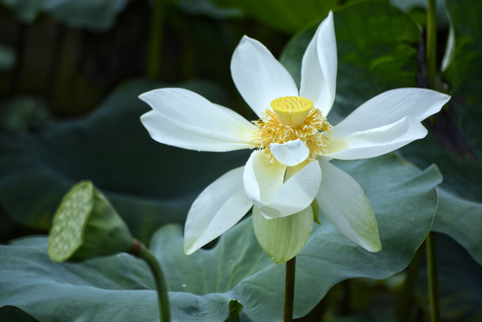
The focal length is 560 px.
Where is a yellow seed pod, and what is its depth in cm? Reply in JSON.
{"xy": [291, 110], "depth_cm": 37.3}
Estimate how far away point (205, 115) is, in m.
0.391
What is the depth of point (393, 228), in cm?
40.7
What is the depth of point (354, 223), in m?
0.352
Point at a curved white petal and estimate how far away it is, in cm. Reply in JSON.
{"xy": [392, 109], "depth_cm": 37.0}
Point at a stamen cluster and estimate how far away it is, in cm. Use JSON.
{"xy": [291, 134], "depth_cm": 38.1}
